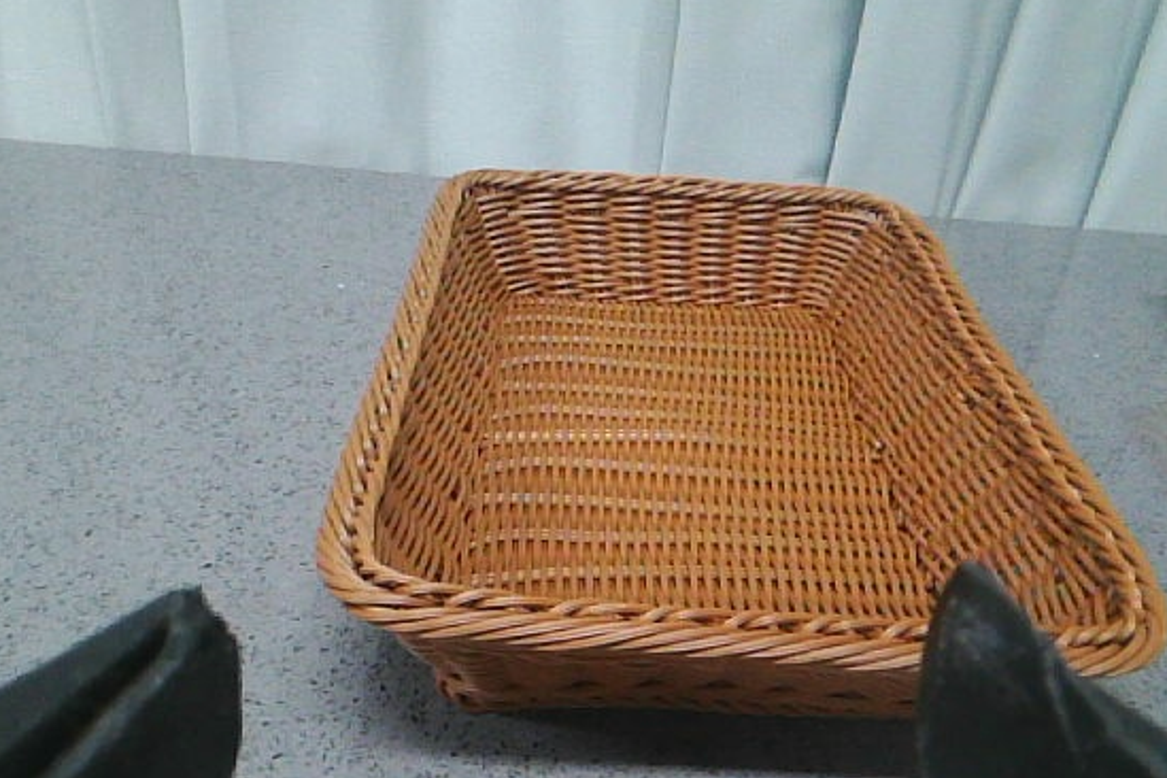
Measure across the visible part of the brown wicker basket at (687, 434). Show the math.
Physical size ~ 24.2 cm
Edges: (349, 438), (1069, 449)
Size in pixels = sqrt((1069 - 349)**2 + (449 - 438)**2) = 720 px
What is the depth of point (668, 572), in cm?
37.2
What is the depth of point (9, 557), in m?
0.36
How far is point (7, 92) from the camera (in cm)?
67.4
